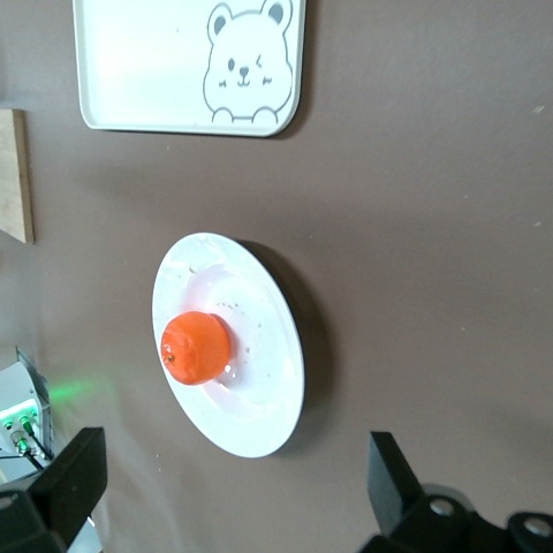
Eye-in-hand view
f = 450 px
The white plate seen at (245, 409) appears at a camera distance of 46.4 centimeters.
The width across the orange seen at (194, 346) works out to 7.0 centimeters.
From the viewpoint of this photo, the orange seen at (194, 346) is 43.6 centimeters away.
